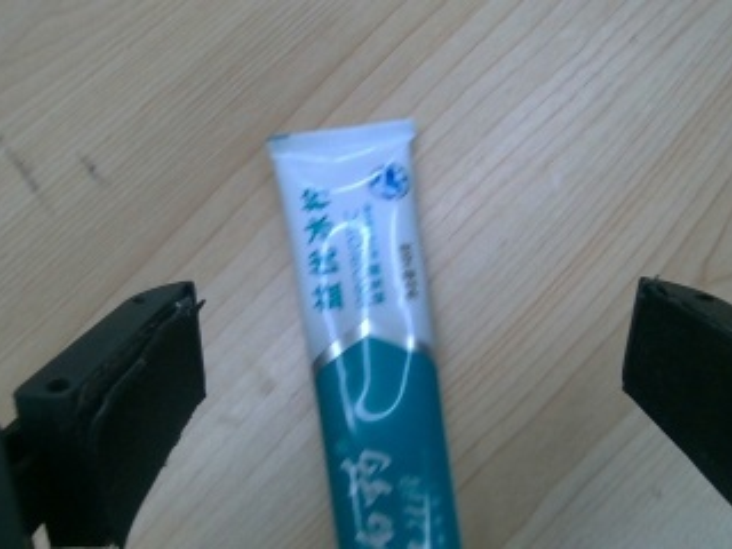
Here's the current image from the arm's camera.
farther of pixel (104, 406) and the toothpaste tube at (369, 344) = the toothpaste tube at (369, 344)
